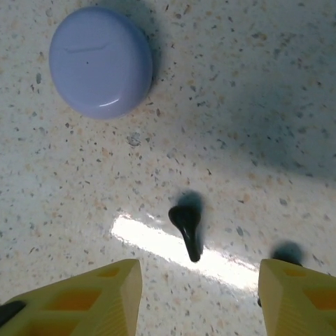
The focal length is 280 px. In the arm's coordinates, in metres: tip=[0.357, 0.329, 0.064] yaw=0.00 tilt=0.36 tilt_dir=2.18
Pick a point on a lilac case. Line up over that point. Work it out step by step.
Lilac case: at (101, 61)
Going straight down, the gripper lands at: (219, 221)
Error right in the image: about -0.049 m
Error up in the image: about 0.077 m
Image right, in the arm's axes = (cos(yaw), sin(yaw)) = (cos(0.00), sin(0.00)) = (1.000, 0.000)
Image up, in the arm's axes = (-sin(yaw), cos(yaw)) = (0.000, 1.000)
Move = error right * image right + error up * image up = -0.049 * (1.000, 0.000) + 0.077 * (0.000, 1.000) = (-0.049, 0.077) m
Target = tip + move = (0.357, 0.329) + (-0.049, 0.077) = (0.308, 0.406) m
Distance to move = sqrt((-0.049)^2 + 0.077^2) = 0.091 m
Lined up before the move (within 0.02 m)? 0.091 >= 0.02, so no
